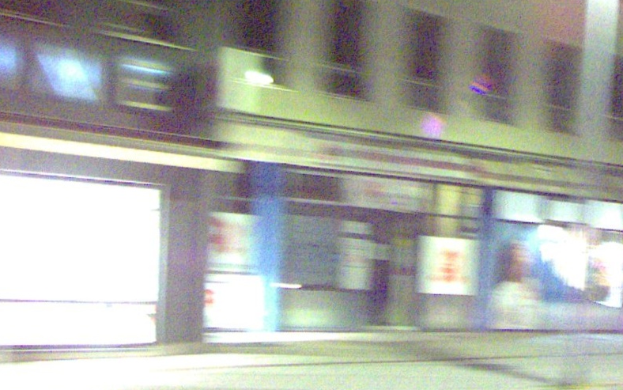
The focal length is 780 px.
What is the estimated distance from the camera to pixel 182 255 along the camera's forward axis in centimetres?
1147

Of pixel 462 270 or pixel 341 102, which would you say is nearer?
pixel 341 102

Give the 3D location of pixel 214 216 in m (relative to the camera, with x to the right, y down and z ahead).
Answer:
(-1.44, 0.32, 11.66)

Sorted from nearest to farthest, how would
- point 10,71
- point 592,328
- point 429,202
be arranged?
point 10,71 → point 429,202 → point 592,328

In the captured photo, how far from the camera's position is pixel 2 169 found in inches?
415

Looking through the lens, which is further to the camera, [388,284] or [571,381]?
[388,284]

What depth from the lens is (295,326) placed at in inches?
559

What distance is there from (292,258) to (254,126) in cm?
242

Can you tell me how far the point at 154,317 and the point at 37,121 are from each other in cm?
309

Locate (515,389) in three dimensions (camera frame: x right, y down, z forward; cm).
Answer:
(239, 218, 888)

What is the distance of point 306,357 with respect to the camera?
11.2m

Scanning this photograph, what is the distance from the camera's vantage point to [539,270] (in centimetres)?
1681

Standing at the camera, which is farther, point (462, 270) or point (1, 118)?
point (462, 270)

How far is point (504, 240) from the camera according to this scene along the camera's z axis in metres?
16.4

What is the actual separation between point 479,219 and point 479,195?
0.46 metres

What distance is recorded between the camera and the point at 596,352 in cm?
1288

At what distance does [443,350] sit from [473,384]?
314 centimetres

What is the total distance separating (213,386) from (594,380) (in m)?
4.89

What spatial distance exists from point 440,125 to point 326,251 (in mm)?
3309

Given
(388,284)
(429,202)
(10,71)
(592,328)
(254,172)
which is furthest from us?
(388,284)

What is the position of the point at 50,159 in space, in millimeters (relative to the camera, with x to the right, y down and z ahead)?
(-3511, -449, 10661)

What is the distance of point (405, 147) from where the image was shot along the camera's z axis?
14.9m

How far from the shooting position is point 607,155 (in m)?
17.4
